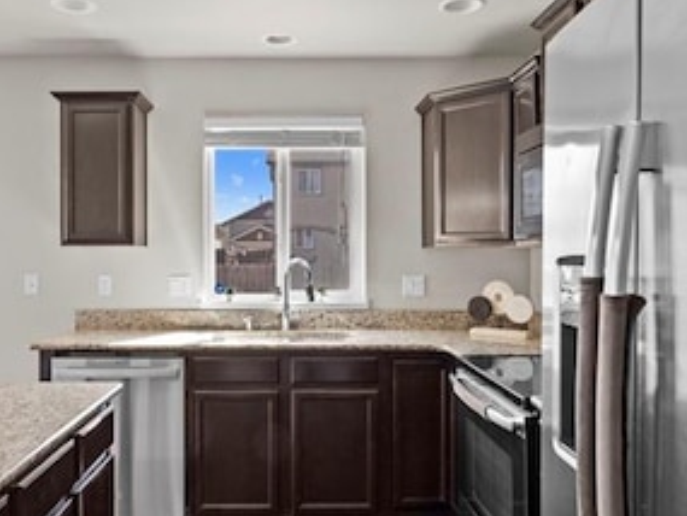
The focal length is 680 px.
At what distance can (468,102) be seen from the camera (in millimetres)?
3585

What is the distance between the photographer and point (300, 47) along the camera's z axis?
3741 millimetres

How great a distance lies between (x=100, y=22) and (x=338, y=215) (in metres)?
1.67

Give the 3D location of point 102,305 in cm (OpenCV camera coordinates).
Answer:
(-142, 27, 388)

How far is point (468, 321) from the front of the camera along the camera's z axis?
3996 mm

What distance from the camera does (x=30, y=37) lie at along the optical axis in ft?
11.4

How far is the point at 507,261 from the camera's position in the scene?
13.4 ft

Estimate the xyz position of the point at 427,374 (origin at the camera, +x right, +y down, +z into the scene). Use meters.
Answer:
(0.38, 0.55, 3.26)

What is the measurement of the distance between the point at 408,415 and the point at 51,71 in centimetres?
277

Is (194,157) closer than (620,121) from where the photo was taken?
No

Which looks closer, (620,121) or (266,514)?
(620,121)

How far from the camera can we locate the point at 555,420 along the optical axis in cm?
140

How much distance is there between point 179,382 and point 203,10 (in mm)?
1750

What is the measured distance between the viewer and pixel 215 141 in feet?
12.9

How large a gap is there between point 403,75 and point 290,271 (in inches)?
52.0

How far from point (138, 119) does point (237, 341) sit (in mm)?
1358

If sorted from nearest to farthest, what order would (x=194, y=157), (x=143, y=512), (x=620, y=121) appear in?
(x=620, y=121) < (x=143, y=512) < (x=194, y=157)

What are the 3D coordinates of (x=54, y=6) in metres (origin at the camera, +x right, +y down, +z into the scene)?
(-1.34, -1.16, 3.04)

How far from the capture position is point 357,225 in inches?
159

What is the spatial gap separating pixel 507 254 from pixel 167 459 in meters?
2.22

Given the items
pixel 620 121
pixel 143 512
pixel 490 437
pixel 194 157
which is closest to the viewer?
pixel 620 121

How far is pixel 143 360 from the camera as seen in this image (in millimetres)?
3173
